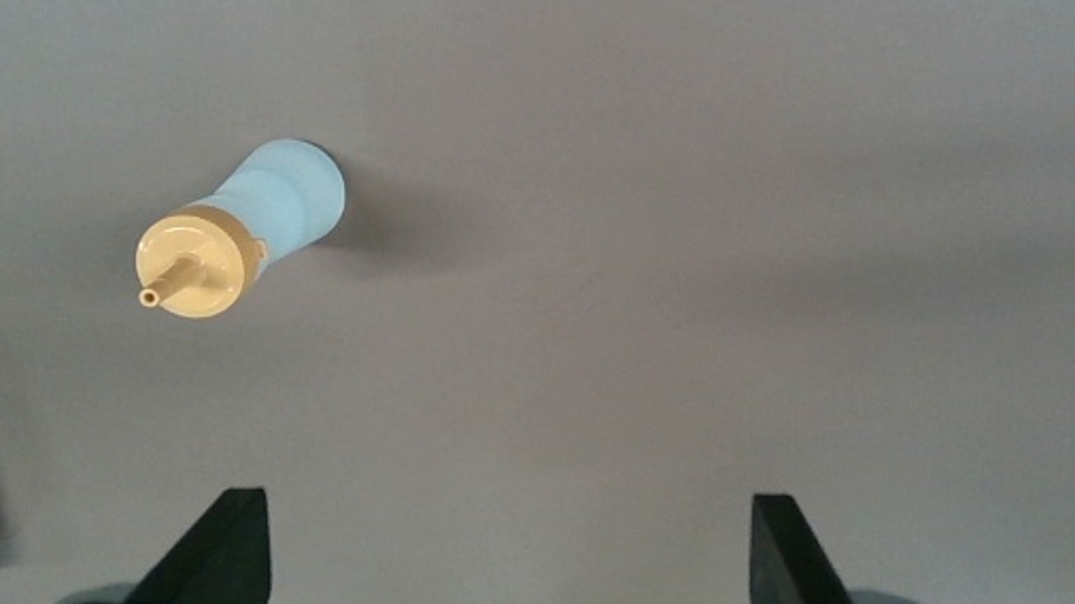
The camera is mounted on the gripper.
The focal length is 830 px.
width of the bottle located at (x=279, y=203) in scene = 4.6 centimetres.
